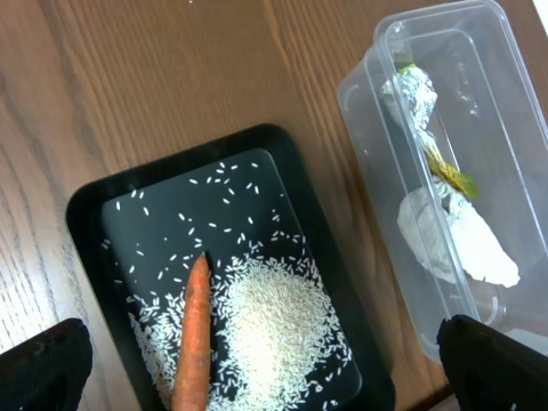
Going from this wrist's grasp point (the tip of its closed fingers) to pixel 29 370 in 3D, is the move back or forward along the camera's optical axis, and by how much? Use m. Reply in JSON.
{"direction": "back", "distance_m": 0.025}

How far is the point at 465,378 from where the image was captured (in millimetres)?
87

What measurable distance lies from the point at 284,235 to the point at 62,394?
26.1cm

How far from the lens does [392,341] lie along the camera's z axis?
35.8 cm

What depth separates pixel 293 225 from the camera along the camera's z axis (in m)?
0.339

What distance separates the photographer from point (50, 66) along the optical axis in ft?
0.974

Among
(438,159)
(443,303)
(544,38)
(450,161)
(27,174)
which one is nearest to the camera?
(27,174)

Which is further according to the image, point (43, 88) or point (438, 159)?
point (438, 159)

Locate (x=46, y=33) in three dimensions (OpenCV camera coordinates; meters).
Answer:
(-0.189, -0.143, 0.299)

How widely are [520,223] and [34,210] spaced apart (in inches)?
16.68

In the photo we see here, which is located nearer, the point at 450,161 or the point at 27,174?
the point at 27,174

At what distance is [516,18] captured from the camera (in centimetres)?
45.3

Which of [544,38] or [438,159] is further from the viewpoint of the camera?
[544,38]

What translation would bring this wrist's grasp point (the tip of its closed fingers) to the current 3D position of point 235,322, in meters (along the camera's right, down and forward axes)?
(-0.029, 0.066, 0.221)

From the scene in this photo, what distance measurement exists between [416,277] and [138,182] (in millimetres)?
258

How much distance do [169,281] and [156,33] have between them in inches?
8.56

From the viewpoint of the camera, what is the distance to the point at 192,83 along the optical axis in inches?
12.94

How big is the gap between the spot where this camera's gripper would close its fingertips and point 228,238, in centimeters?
23.0

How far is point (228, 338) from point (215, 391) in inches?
1.71

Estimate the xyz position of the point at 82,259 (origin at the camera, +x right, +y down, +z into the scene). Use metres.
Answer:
(-0.141, 0.040, 0.267)

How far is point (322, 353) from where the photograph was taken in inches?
13.17

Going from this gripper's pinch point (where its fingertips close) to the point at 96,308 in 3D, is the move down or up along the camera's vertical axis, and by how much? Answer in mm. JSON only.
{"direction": "down", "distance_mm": 48}

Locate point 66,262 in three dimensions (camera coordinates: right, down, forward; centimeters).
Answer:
(-16.3, 4.4, 28.5)

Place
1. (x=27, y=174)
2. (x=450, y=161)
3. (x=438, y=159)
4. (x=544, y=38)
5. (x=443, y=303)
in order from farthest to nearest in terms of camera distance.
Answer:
(x=544, y=38) > (x=450, y=161) > (x=438, y=159) > (x=443, y=303) > (x=27, y=174)

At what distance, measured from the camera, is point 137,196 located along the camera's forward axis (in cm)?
30.5

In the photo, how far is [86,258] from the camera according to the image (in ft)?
0.903

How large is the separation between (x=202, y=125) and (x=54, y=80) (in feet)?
0.410
